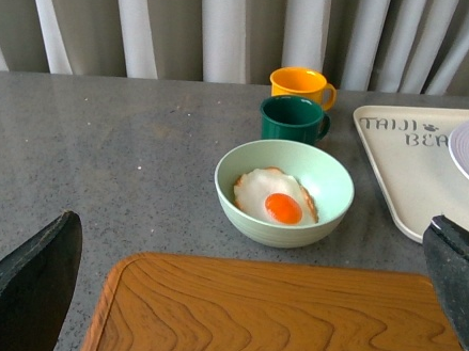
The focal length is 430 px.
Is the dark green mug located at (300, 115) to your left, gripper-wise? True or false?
False.
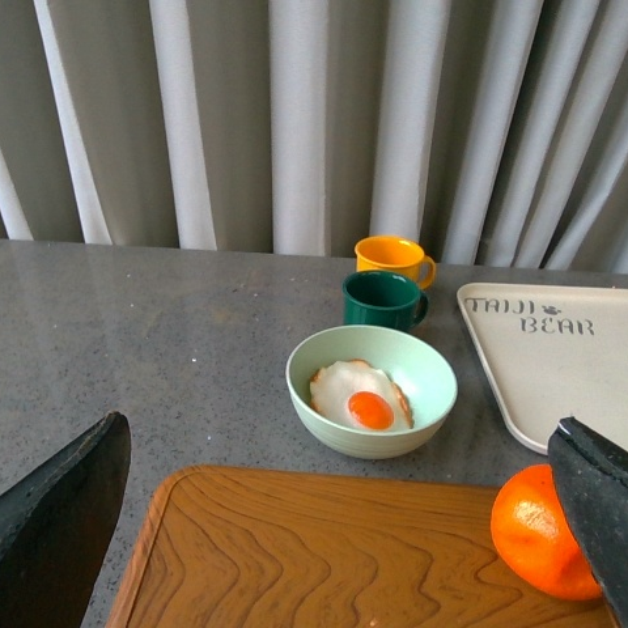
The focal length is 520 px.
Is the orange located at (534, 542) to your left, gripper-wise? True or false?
False.
